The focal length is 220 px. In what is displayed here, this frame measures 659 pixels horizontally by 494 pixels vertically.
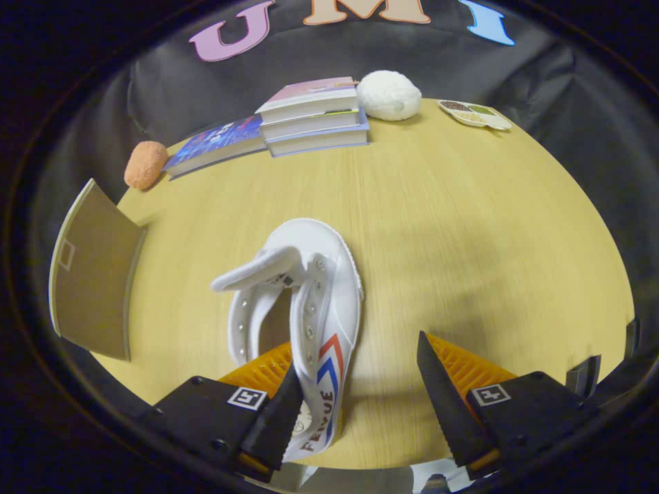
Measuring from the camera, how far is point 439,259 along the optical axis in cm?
20.4

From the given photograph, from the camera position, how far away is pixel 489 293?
172 millimetres

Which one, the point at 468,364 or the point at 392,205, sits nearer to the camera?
the point at 468,364

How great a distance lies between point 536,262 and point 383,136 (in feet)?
1.059

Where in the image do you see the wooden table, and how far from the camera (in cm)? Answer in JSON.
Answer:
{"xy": [474, 226], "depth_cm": 21.7}

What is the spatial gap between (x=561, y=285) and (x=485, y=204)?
0.513 ft

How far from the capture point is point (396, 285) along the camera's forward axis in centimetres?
19.9

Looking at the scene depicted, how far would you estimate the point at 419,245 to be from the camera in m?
0.216

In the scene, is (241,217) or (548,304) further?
(241,217)

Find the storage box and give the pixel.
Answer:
[93, 271]

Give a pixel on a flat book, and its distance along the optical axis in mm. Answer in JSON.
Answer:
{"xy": [217, 144], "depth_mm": 368}

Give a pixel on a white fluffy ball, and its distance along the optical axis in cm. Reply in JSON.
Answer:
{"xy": [388, 94], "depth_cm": 29.8}

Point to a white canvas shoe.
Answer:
[316, 294]

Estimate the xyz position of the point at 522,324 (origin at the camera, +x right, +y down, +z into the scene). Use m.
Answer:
(0.182, 0.087, 0.146)

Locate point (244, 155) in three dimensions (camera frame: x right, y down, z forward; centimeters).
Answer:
(-16.5, -19.4, 36.9)

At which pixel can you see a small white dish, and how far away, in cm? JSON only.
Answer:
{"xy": [478, 113], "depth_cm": 35.9}

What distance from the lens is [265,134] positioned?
1.030 feet

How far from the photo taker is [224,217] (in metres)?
0.286

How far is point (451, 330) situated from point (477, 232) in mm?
129

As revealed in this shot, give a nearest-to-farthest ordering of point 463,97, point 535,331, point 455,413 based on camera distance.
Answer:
point 455,413, point 535,331, point 463,97

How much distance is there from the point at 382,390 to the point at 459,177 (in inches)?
12.28

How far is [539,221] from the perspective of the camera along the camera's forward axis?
7.94 inches

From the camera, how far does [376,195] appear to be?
0.265m
